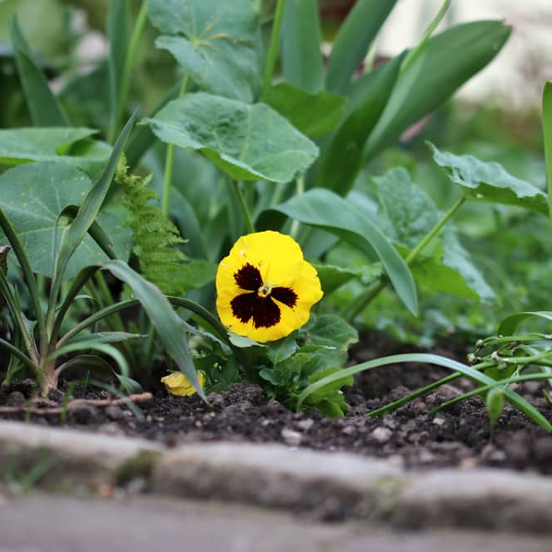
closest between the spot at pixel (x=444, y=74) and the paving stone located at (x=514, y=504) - the paving stone located at (x=514, y=504)
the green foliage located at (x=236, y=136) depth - 87.7 cm
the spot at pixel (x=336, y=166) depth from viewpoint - 98.0 cm
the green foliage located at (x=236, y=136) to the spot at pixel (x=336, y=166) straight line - 12.5 cm
